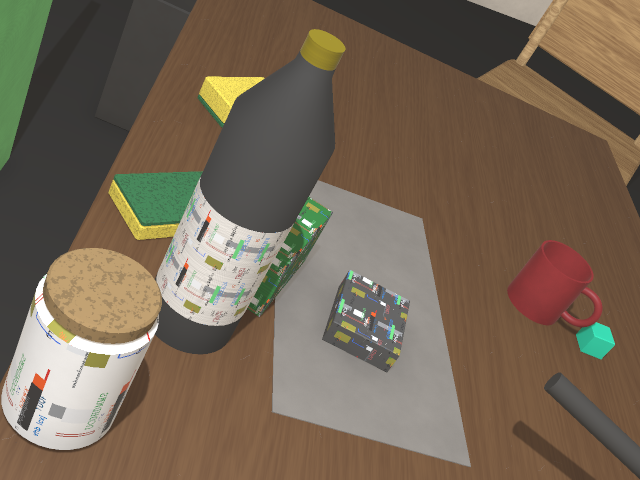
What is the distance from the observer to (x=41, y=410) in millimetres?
598

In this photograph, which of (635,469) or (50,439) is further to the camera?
(635,469)

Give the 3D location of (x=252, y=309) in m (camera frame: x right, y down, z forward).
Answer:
(-0.067, 0.069, 0.834)

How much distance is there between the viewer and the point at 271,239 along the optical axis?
689 millimetres

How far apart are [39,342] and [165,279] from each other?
0.178 m

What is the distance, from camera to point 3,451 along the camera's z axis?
0.611 metres

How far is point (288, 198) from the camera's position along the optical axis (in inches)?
26.00

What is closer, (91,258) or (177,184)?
(91,258)

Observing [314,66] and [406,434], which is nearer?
[314,66]

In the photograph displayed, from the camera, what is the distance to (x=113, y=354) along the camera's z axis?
56.6cm

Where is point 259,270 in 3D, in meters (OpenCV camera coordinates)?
(-0.052, 0.026, 0.715)

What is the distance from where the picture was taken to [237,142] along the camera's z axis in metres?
0.640

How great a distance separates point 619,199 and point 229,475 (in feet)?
3.357

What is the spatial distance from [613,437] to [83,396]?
1.550ft

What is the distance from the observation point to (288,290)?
886 mm

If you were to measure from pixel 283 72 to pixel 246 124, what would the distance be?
48 millimetres

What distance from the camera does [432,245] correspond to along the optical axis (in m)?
1.082
